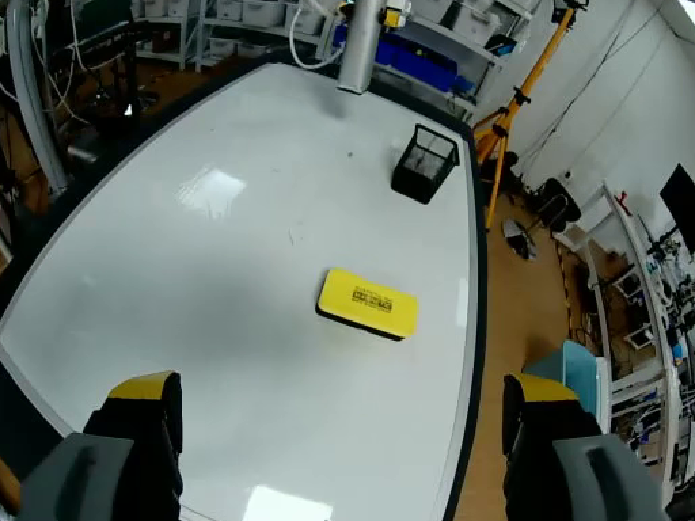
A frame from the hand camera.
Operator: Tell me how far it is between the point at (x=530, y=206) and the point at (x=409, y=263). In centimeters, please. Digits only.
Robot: 255.9
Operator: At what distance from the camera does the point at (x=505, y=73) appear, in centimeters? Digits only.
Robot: 169.6
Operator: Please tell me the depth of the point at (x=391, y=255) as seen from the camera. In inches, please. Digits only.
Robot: 15.1
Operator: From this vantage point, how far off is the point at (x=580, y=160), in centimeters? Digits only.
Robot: 196.7
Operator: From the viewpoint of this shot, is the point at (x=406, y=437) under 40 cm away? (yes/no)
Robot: yes
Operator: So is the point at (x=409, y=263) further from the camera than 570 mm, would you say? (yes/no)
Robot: no
